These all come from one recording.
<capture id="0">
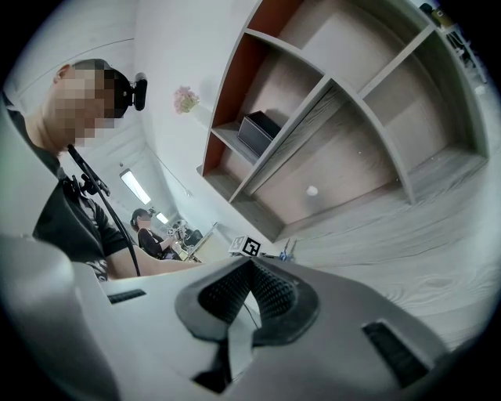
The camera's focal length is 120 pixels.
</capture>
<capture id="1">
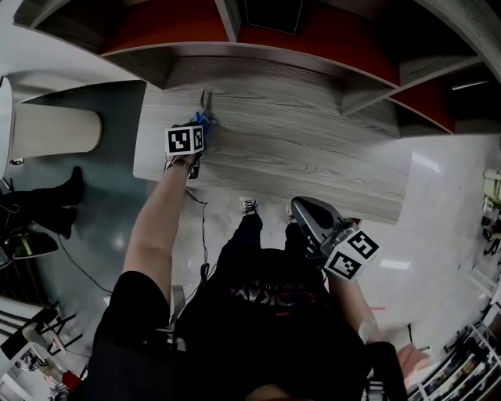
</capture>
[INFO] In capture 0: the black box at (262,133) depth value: 31cm
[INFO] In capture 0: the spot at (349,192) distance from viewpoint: 33cm
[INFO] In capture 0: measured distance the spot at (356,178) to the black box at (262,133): 31cm
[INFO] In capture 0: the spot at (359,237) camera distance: 22cm
